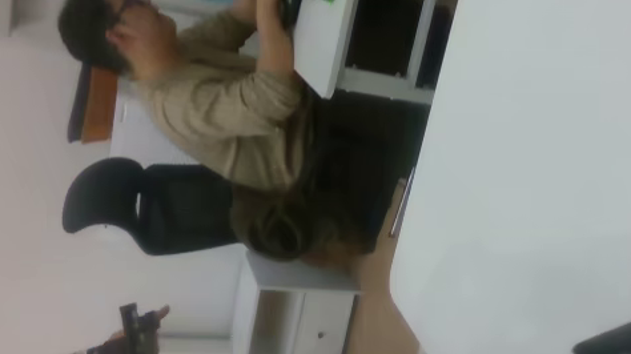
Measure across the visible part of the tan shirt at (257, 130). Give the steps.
Actual size ≈ 37.0 cm
Edges: (185, 58), (299, 172)
Apparent size = √((299 - 185)² + (172 - 58)²) = 161 px
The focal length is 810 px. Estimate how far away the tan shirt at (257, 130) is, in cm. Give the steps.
Depth = focal length × actual size / apparent size = 810 × 37.0 / 161 = 186.1 cm
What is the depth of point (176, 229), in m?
2.155
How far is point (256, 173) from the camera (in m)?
1.936
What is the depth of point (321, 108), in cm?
188.5
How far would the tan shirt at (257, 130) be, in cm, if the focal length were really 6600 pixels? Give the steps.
Depth = focal length × actual size / apparent size = 6600 × 37.0 / 161 = 1516.8 cm
